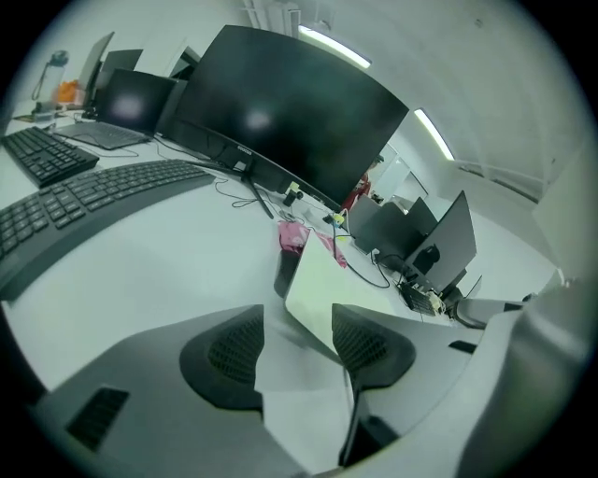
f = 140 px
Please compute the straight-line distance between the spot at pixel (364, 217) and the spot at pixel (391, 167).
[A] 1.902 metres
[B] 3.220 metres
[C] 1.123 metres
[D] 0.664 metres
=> B
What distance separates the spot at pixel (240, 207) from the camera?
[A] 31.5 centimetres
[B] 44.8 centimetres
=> A
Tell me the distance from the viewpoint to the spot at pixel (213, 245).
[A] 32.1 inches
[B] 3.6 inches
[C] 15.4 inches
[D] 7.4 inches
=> D
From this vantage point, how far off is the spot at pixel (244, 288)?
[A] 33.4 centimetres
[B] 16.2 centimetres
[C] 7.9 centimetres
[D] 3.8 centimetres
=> B
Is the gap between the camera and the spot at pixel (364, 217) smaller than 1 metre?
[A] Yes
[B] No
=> A
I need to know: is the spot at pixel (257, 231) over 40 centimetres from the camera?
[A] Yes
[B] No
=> B
